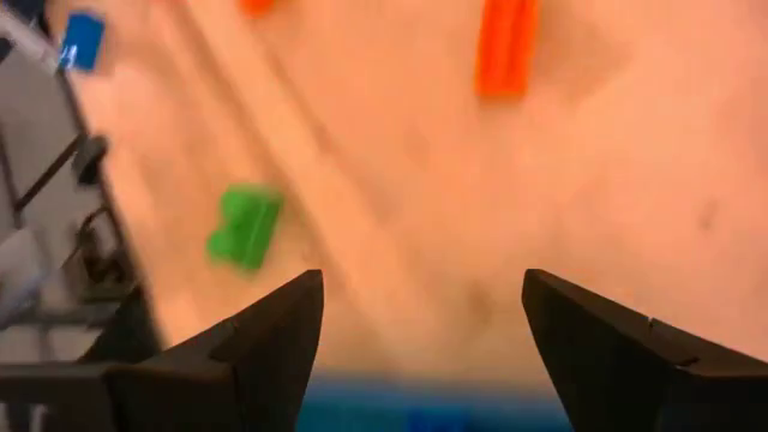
required jaw opening for the green block @ (252, 203): 3.8 centimeters
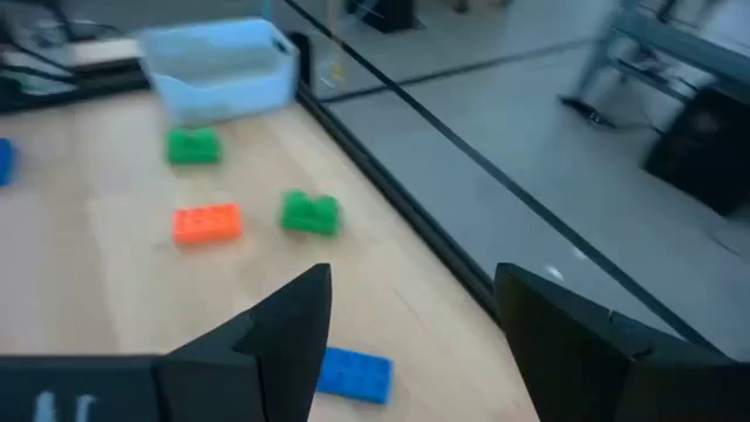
required jaw opening for the orange block @ (209, 223): 3.5 centimeters
